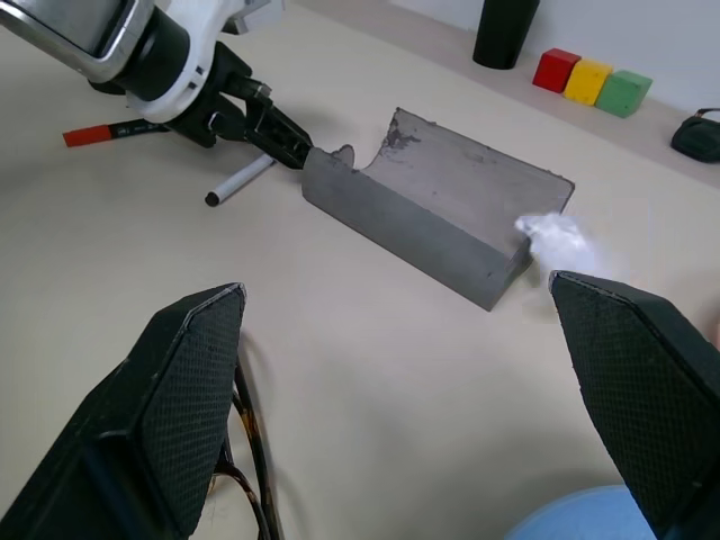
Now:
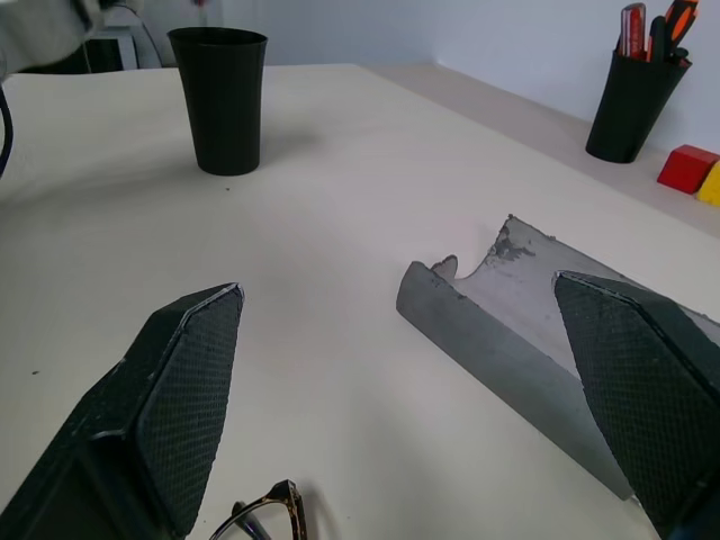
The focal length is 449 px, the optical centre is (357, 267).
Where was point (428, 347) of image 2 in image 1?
[332, 223]
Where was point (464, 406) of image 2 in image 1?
[364, 262]
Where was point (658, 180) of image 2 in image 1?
[533, 82]
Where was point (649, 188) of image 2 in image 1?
[527, 90]
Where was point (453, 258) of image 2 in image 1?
[349, 147]
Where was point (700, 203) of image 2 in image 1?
[566, 100]
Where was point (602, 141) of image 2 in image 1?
[485, 49]
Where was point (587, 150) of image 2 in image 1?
[474, 59]
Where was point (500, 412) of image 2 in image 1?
[394, 264]
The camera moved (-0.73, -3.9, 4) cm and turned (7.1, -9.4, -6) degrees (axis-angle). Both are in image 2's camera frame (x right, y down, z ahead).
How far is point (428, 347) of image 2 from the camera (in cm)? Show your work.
In image 1: (332, 223)
Lens distortion: small
Without the rotation = (332, 223) rotated by (-7.1, 9.4, 6) degrees = (408, 280)
Shift in y = 280 - 347 = -67 px
Pixels from centre = 280 - 267 = 13 px
Depth = (focal length × move down - pixels from centre × move ahead) / shift = (449 × (-3.9) - 13 × 4) / (-67) = (-1751.1 - 52) / (-67) = -1803.1 / (-67) = 26.9 cm
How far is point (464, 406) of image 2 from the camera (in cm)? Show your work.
In image 1: (364, 262)
Lens distortion: small
Without the rotation = (364, 262) rotated by (-7.1, 9.4, 6) degrees = (436, 323)
Shift in y = 323 - 406 = -83 px
Pixels from centre = 323 - 267 = 56 px
Depth = (focal length × move down - pixels from centre × move ahead) / shift = (449 × (-3.9) - 56 × 4) / (-83) = (-1751.1 - 224) / (-83) = -1975.1 / (-83) = 23.8 cm
